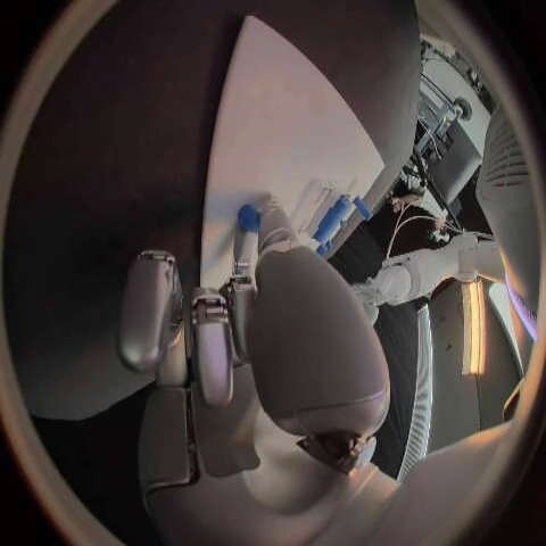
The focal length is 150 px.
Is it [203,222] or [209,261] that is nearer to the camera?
[203,222]

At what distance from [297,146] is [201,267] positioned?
0.113 meters

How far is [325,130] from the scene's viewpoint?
101 mm

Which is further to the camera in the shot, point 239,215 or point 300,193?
point 300,193

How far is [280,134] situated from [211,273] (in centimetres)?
11.2

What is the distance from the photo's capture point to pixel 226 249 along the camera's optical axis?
5.27 inches

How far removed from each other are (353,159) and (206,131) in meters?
0.186

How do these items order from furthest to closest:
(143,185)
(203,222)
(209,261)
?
(209,261)
(203,222)
(143,185)

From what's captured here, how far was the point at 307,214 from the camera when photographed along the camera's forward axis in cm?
16.7

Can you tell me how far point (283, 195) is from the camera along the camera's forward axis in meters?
0.132

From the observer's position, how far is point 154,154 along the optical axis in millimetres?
51

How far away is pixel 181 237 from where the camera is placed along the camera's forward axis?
0.318ft

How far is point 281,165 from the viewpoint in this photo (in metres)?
0.104

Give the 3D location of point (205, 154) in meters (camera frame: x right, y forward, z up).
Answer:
(-0.034, 0.069, 0.051)

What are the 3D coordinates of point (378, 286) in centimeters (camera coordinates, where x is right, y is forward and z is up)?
(31.1, 37.0, -3.1)

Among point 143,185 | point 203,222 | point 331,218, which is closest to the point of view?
point 143,185

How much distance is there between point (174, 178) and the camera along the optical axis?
67mm

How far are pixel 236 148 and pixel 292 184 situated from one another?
0.069 m

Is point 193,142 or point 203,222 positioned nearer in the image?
point 193,142

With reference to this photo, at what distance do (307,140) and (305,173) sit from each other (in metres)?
0.030

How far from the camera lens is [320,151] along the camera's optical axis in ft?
0.383

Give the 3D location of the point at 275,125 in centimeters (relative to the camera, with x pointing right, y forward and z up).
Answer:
(0.4, 7.6, 7.1)
